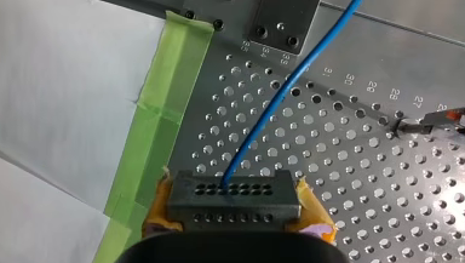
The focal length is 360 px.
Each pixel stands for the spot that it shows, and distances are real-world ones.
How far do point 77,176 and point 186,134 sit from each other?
5.21 inches

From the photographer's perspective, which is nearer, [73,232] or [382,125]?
[382,125]

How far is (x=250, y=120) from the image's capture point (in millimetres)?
347

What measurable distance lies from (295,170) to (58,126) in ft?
0.840

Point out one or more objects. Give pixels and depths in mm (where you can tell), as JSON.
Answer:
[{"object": "black connector", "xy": [234, 196], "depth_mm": 117}, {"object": "black plate", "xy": [285, 12], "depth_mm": 336}, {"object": "perforated table", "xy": [346, 186], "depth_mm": 329}, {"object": "orange-tipped clip", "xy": [454, 116]}, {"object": "blue cable", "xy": [271, 111]}, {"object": "white sheet", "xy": [47, 107], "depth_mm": 397}]

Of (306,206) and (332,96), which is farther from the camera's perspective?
(332,96)

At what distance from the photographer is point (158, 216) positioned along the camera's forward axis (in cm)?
11.6

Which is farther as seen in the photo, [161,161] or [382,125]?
[161,161]

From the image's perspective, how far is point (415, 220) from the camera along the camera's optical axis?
31.8cm

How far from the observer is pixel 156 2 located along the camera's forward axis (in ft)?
1.219

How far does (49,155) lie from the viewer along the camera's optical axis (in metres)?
0.397

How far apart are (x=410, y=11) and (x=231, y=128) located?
0.186m

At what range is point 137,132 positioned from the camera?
0.371 meters

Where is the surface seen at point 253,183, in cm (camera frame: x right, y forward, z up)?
(0.7, 12.2, -1.8)

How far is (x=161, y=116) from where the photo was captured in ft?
1.199

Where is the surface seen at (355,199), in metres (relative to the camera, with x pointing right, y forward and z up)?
(0.110, 0.328, -0.061)

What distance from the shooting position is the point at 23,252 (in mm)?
410

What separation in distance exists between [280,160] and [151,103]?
14.0 cm
